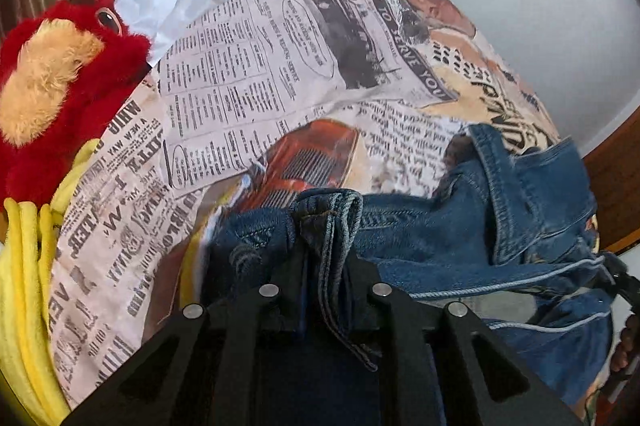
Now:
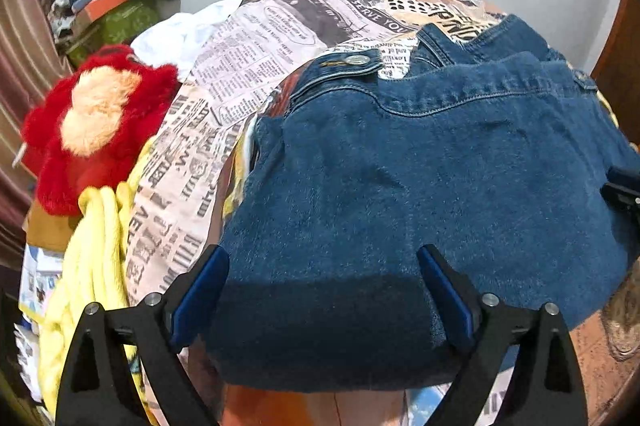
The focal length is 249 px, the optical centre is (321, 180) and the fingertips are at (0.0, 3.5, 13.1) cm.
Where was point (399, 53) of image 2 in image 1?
[436, 140]
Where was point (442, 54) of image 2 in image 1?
[496, 184]
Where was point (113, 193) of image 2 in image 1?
[33, 224]
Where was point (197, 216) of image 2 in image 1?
[127, 312]
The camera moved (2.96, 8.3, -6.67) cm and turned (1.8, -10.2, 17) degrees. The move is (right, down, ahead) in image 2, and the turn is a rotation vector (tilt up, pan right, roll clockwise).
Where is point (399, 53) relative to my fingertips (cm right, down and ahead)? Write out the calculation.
Same point in image 1: (436, 140)
Lens distortion: large, but it has little effect on this depth
Without the rotation = (436, 140) rotated by (-1.8, 10.2, -17) degrees = (475, 103)
Shift in x = 475 - 399 = 76 px
Pixels from centre = 475 - 321 = 154 px
Depth = (focal length × move right - pixels from centre × move ahead) / shift = (249 × 2.96 - 154 × (-6.67)) / 76 = (737.04 - (-1027.18)) / 76 = 1764.22 / 76 = 23.2 cm
Right of the camera ≈ 8.4 cm
Down from the camera ≈ -13.6 cm
Offset = (right, down, depth) - fingertips = (8.4, -13.6, 23.2) - (0.0, 3.5, 13.1) = (8.4, -17.1, 10.1) cm
Between the fingers? no
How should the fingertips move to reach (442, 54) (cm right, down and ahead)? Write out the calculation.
Same point in image 1: (496, 184)
Lens distortion: large, but it has little effect on this depth
Without the rotation = (496, 184) rotated by (-1.8, 10.2, -17) degrees = (565, 126)
Shift in x = 565 - 442 = 123 px
Pixels from centre = 565 - 321 = 244 px
Depth = (focal length × move right - pixels from centre × move ahead) / shift = (249 × 2.96 - 244 × (-6.67)) / 123 = (737.04 - (-1627.48)) / 123 = 2364.52 / 123 = 19.2 cm
Right of the camera ≈ 11.4 cm
Down from the camera ≈ -11.8 cm
Offset = (right, down, depth) - fingertips = (11.4, -11.8, 19.2) - (0.0, 3.5, 13.1) = (11.4, -15.3, 6.1) cm
Between the fingers? no
